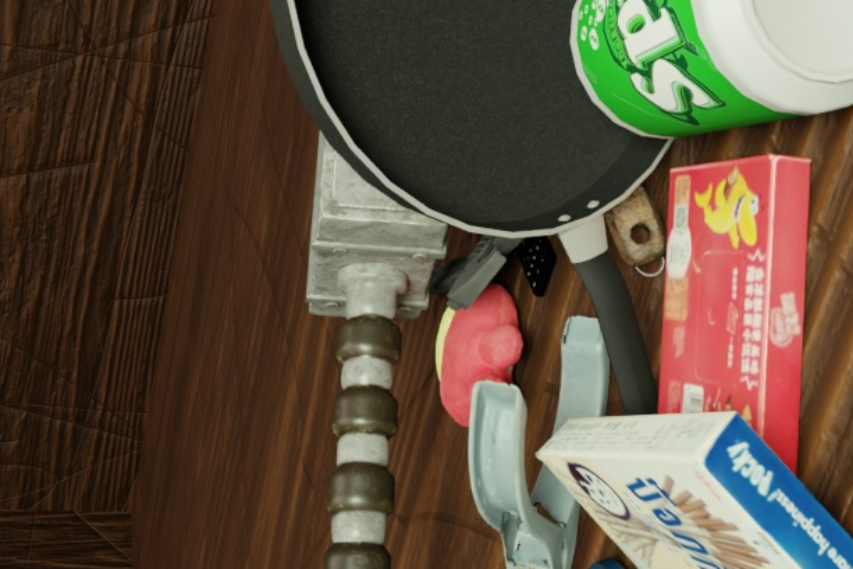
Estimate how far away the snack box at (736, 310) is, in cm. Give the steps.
Edges: (804, 158), (790, 469)
True span ≈ 13.3 cm
Span in pixels = √((804 − 790)² + (469 − 158)²) = 311 px
Focal length ≈ 1280 px
Distance from the camera = focal length × true span ÷ span in pixels = 1280 × 13.3 ÷ 311 = 54.7 cm
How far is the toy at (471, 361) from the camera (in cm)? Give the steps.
Edges: (449, 306), (468, 426)
True span ≈ 7.6 cm
Span in pixels = √((468 − 449)² + (426 − 306)²) = 121 px
Distance from the camera = focal length × true span ÷ span in pixels = 1280 × 7.6 ÷ 121 = 80.4 cm
